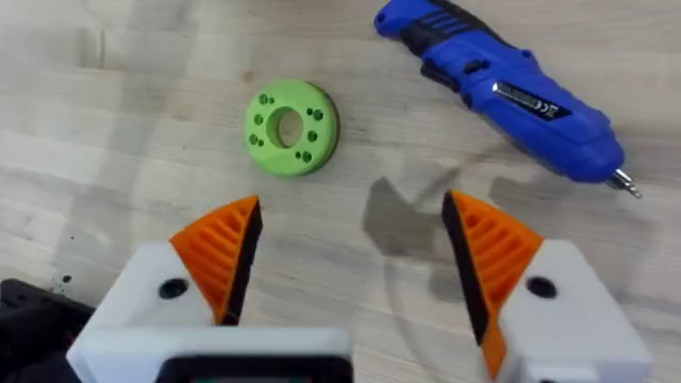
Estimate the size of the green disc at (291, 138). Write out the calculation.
Real span ~ 8.7 cm
Edges: (291, 79), (291, 176)
Apparent span = 176 - 79 = 97 px
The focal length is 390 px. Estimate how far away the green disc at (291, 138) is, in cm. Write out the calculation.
Distance from the camera = focal length * real span / apparent span = 390 * 8.7 / 97 = 35.0 cm
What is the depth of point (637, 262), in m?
0.284
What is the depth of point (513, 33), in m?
0.305
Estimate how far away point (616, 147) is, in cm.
25.6
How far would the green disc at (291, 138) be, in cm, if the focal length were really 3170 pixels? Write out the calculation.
Distance from the camera = focal length * real span / apparent span = 3170 * 8.7 / 97 = 284.3 cm
